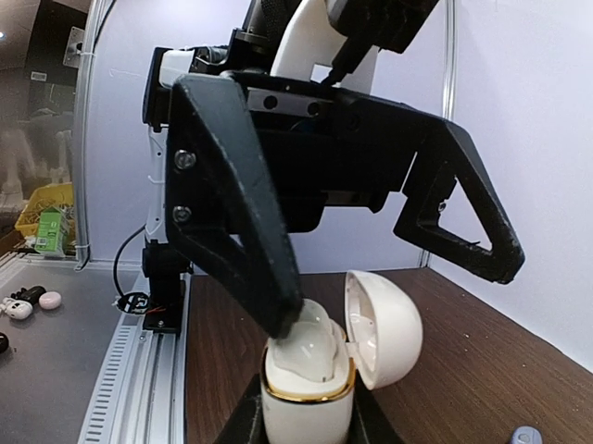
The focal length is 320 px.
Q1. The point at <489, 256> is it farther from camera than the point at <443, 108>? True or false?
A1. false

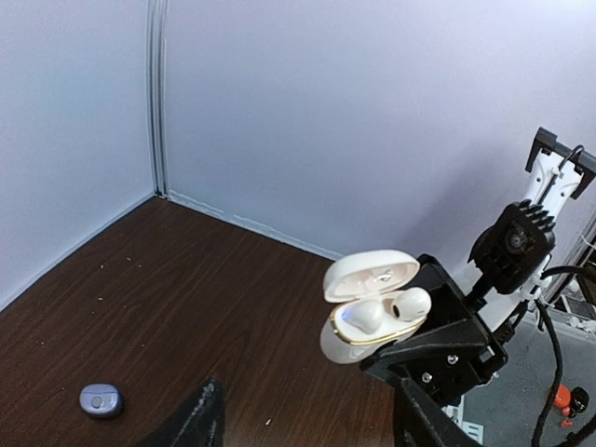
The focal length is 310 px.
Q2. The point at <190, 263> is it farther from camera than the point at <182, 418>? True or false?
A2. true

